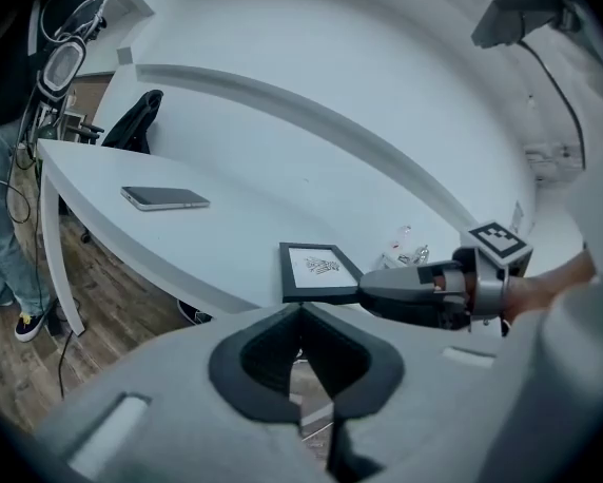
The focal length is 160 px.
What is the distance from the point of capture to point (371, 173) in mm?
1136

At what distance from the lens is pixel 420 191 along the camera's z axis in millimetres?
1171

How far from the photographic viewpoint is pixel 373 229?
1265 millimetres

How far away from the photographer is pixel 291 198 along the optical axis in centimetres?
119.4

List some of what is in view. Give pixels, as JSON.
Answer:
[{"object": "phone", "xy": [166, 198]}]

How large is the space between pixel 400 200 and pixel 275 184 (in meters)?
1.042

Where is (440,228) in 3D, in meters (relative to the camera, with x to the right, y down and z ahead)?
(1.359, -0.108, 1.268)

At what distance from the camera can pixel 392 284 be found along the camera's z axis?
0.125m

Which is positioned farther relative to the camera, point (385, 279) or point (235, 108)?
point (235, 108)

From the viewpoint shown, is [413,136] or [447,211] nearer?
[413,136]

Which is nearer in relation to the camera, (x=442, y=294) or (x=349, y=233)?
(x=442, y=294)

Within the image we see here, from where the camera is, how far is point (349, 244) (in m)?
1.298

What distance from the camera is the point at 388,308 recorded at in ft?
0.427

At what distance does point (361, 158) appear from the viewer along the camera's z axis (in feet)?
3.623

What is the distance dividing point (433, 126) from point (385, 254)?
119.1cm

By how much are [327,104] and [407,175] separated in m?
0.862

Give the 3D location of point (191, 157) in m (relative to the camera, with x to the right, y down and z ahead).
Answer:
(-0.938, -0.697, 1.083)

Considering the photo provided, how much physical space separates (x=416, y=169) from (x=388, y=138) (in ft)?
1.147
